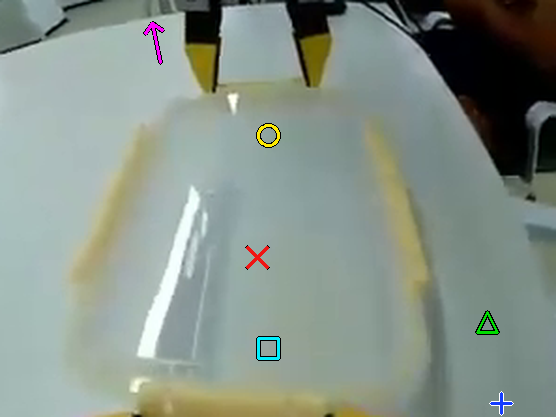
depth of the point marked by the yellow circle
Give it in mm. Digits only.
351
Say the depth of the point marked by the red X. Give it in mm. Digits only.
256
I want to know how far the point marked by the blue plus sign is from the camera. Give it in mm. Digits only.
174
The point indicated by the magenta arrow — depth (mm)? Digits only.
657
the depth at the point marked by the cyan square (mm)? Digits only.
209
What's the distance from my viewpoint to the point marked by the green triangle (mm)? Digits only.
210
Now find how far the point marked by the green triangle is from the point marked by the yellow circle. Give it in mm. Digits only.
237
